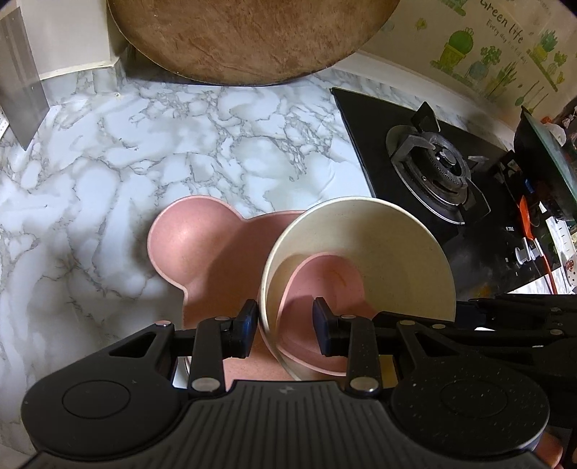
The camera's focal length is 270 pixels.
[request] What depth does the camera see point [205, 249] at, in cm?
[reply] About 20.7 centimeters.
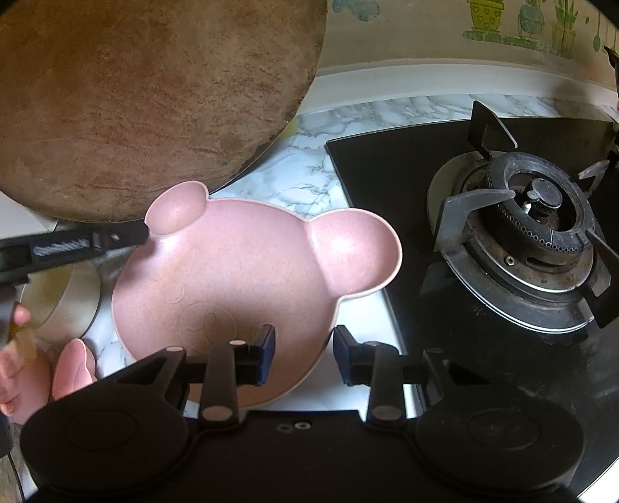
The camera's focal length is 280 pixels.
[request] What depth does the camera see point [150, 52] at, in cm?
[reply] About 15.8 centimeters.
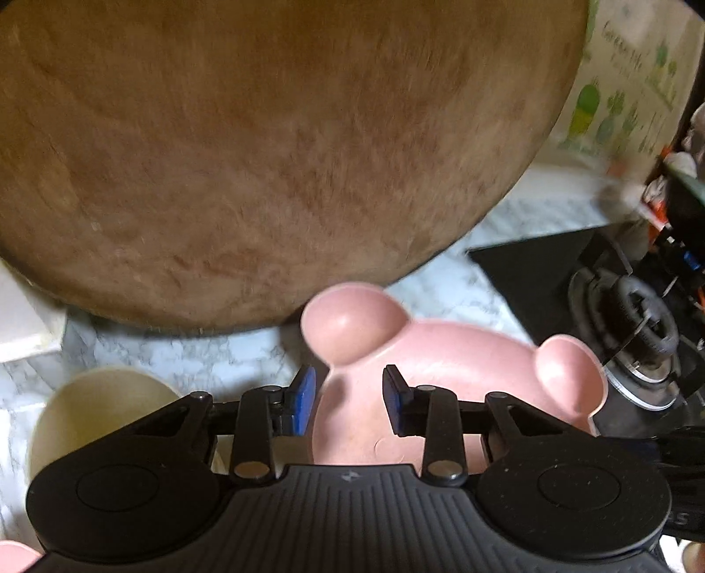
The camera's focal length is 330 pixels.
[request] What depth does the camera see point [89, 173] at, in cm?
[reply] About 9.1 centimeters.
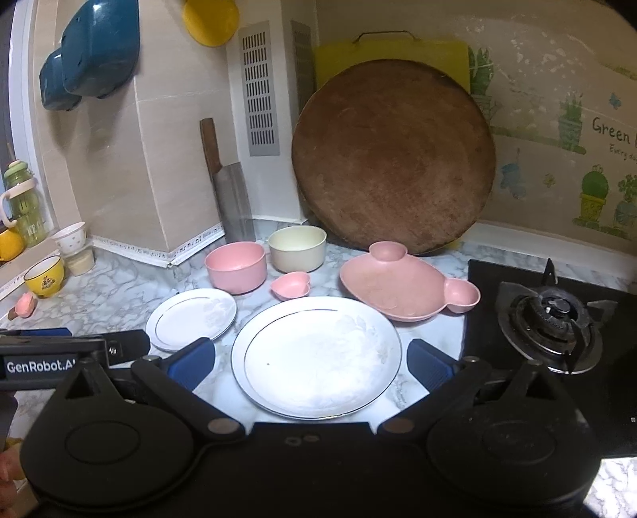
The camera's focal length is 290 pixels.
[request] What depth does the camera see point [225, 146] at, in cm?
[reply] About 58.1 centimeters.
